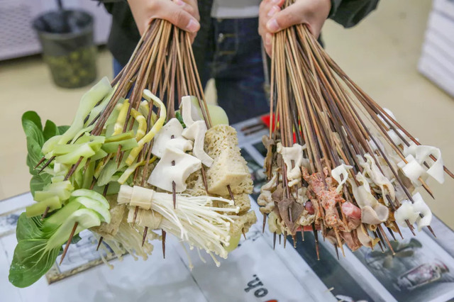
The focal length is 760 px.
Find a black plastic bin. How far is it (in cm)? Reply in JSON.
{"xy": [68, 46], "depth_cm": 254.2}
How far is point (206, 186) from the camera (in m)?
1.183
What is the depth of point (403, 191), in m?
1.176
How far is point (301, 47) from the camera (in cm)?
132.8
